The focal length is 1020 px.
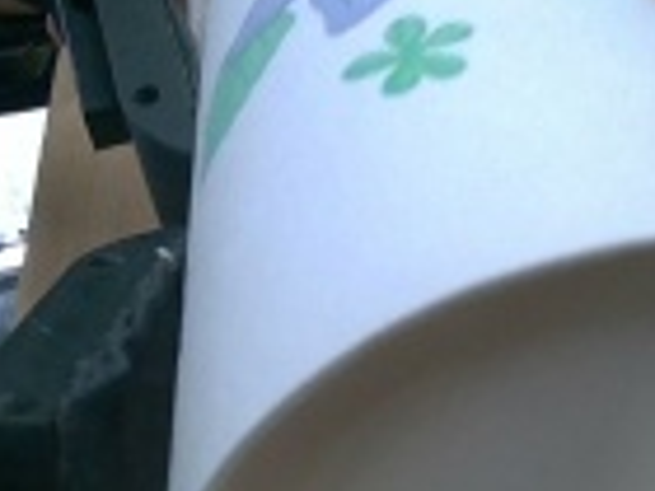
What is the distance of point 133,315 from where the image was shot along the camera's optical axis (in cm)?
8.4

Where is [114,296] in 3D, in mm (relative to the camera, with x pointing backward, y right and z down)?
(-87, -18, 4)

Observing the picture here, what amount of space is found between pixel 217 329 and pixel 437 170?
18 mm

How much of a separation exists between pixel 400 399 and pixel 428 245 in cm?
1.1

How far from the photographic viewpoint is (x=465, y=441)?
0.209 ft

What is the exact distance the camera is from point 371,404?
0.062m

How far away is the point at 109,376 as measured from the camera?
7.7 centimetres

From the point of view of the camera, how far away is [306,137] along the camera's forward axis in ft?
0.238

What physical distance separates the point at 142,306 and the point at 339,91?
0.084 ft

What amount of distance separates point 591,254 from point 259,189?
0.028 meters

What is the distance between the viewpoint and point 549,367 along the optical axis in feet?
0.202

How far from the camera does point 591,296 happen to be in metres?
0.059

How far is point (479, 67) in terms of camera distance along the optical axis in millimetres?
69

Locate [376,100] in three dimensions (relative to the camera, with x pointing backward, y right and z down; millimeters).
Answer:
(-71, 4, -10)

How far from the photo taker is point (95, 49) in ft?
0.402

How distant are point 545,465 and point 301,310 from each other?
1.9 centimetres

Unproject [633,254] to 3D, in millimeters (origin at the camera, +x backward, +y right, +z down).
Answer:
(-55, 17, 1)
